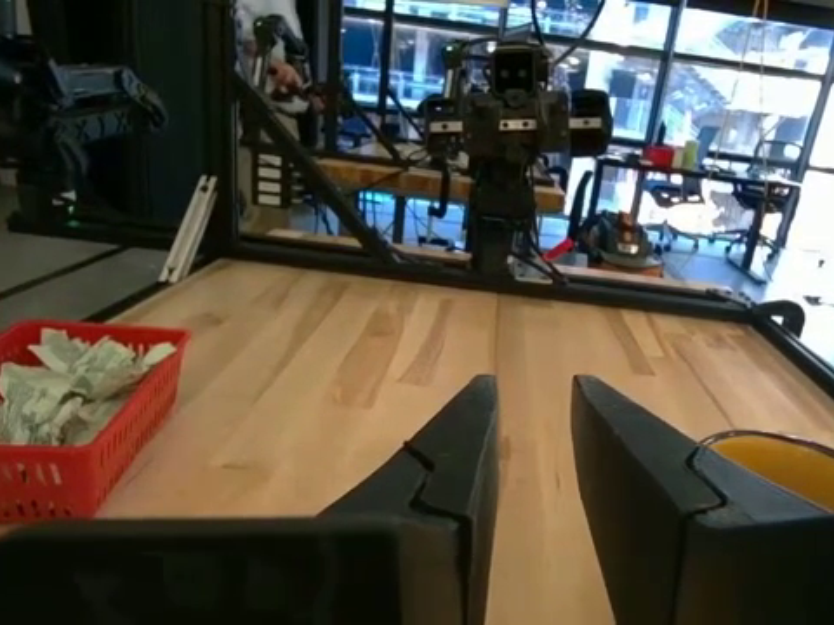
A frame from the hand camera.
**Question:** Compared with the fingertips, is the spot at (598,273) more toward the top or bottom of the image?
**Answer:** The spot at (598,273) is closer to the top edge than the fingertips.

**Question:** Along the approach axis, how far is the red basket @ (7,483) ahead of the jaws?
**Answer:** About 0.134 m along the axis.

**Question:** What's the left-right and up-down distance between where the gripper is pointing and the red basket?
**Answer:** Needs 0.252 m to the left and 0.122 m down to point at the red basket.

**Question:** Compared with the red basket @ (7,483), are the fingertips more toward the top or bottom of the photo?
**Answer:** The fingertips are closer to the top edge than the red basket @ (7,483).

